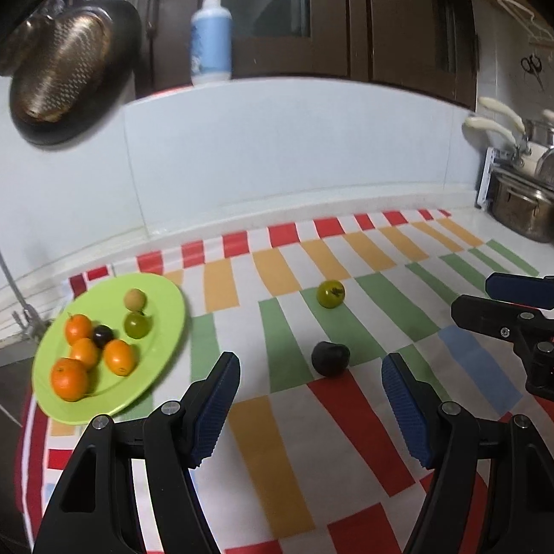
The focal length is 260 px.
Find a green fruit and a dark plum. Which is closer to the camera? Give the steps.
Green fruit: pixel (330, 293), depth ≈ 25.9 cm
Dark plum: pixel (330, 359), depth ≈ 19.4 cm
Depths: 19.4 < 25.9
Closer to the camera: dark plum
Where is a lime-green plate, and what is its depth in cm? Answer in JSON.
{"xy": [160, 298], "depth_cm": 26.5}
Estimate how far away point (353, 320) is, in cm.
25.8
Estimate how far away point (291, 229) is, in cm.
39.7
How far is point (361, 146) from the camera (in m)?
0.385
